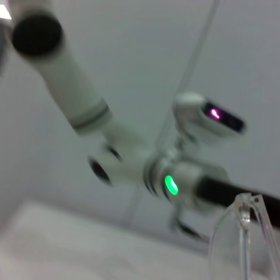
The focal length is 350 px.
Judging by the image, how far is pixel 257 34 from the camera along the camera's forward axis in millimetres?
733

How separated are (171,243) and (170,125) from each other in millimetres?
265

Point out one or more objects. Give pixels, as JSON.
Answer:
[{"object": "green light", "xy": [171, 184]}]

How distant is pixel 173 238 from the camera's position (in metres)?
0.786

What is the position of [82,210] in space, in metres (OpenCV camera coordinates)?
(-0.123, 0.152, 0.760)

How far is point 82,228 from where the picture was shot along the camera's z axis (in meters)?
0.699

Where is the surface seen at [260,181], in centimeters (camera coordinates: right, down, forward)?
(26.2, 9.0, 77.3)

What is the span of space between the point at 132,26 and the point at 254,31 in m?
0.252

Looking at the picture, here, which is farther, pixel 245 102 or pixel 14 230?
pixel 245 102

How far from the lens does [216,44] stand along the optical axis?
730mm

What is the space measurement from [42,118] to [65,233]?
23.9 centimetres

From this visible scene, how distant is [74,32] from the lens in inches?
27.91

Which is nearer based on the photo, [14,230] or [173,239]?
[14,230]

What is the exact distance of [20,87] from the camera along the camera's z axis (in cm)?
71.9

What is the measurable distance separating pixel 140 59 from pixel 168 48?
0.202 feet

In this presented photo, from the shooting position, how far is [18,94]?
28.35 inches

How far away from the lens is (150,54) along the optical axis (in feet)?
2.376
